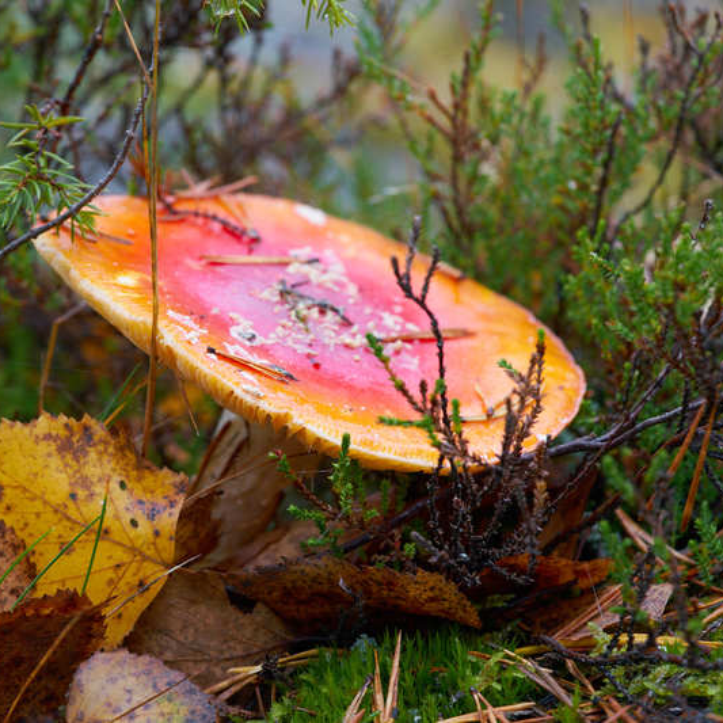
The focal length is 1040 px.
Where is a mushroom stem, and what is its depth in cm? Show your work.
Pixel: (247, 480)
Endpoints: (215, 564), (265, 425)
Size in pixels = √((265 − 215)² + (564 − 425)²) = 148 px
Physical size ≈ 3.3 cm
Distance from the camera = focal length × physical size / size in pixels = 1040 × 3.3 / 148 = 23.2 cm
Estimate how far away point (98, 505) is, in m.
0.197
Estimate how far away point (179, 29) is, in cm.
28.2
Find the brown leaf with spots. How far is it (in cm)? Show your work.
Pixel: (350, 592)
Endpoints: (225, 578), (475, 608)
Size in pixels = √((475 − 225)² + (608 − 578)²) = 252 px
Physical size ≈ 4.7 cm
Distance from the camera = focal length × physical size / size in pixels = 1040 × 4.7 / 252 = 19.4 cm
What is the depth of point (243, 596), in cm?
20.3
